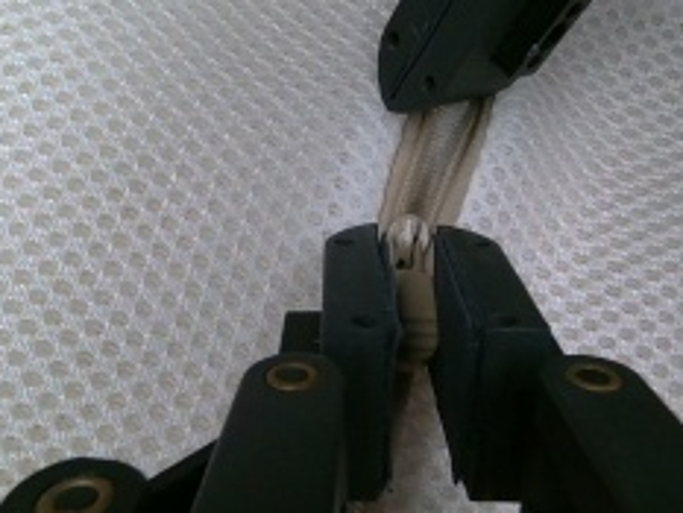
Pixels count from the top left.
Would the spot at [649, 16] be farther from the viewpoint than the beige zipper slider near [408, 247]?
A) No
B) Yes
B
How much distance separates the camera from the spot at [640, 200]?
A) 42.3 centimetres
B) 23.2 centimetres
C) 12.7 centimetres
C
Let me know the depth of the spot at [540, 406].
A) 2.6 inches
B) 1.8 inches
A
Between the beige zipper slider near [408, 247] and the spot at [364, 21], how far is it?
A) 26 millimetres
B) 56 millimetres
B
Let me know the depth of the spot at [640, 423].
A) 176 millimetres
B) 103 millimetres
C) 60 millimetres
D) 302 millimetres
C
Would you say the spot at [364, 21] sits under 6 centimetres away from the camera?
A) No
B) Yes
A
